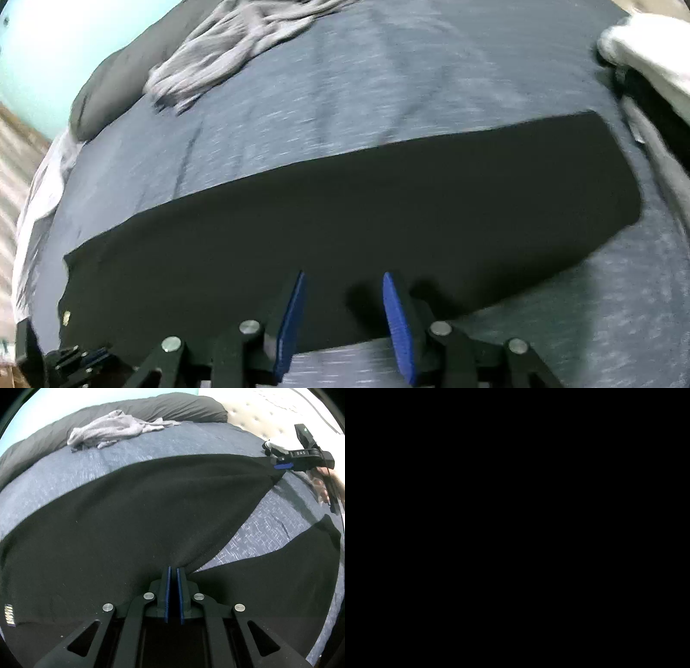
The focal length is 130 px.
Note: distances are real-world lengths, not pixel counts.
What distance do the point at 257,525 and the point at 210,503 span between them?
0.313 feet

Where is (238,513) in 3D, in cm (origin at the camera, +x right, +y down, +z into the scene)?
(10.4, -3.4, 19.0)

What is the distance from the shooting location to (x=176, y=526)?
0.15 metres

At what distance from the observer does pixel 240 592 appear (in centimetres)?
11.8

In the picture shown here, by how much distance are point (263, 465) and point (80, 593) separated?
0.52 metres

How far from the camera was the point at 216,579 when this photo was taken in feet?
0.42

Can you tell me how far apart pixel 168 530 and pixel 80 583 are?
0.11 metres

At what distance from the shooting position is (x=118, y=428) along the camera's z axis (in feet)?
1.15

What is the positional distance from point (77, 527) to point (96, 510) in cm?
3.2

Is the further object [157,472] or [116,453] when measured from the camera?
[116,453]

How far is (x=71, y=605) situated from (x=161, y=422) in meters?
0.77

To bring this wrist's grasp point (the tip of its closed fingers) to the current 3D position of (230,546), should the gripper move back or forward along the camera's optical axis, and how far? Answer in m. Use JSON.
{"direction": "forward", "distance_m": 0.036}

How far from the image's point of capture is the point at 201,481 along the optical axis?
20.2 cm

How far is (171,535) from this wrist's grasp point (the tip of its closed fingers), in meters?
0.04

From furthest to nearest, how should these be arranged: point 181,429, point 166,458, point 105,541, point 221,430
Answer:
point 221,430
point 181,429
point 166,458
point 105,541

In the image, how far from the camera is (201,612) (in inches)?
2.58

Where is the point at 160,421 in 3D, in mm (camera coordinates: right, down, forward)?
(-65, -577, 495)

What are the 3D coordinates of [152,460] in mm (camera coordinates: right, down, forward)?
(-37, -134, 215)

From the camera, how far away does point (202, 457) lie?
10.28 inches

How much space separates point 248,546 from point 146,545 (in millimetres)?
142

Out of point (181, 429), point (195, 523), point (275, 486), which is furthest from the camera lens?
point (181, 429)

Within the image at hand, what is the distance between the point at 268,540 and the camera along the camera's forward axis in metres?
0.18

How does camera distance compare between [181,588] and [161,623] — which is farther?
[181,588]

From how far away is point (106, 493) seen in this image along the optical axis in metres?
0.16

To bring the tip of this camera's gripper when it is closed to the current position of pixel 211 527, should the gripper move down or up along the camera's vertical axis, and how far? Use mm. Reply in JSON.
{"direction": "up", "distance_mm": 44}

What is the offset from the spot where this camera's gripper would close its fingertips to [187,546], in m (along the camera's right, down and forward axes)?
(0.016, -0.022, 0.008)

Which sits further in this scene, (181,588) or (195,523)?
(195,523)
